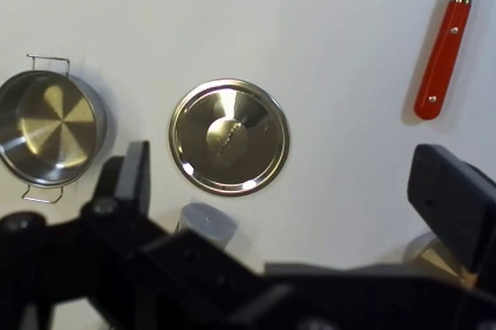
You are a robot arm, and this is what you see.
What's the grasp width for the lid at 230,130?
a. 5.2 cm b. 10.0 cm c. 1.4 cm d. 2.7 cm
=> b. 10.0 cm
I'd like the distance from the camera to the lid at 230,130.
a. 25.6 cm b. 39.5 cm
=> b. 39.5 cm
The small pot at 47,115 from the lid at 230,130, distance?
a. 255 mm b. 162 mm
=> b. 162 mm
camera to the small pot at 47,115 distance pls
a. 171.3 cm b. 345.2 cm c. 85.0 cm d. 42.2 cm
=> d. 42.2 cm
